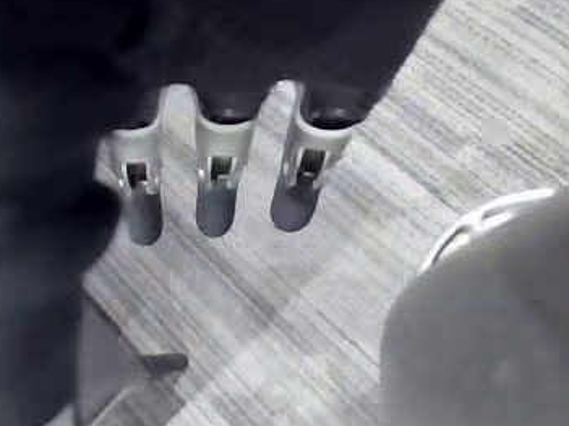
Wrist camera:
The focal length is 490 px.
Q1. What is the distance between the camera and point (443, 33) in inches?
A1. 26.3 inches.

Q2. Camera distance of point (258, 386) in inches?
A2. 23.4 inches.

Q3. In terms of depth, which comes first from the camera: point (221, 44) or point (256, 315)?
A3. Point (221, 44).

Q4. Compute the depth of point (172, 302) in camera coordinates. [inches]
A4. 25.3 inches.

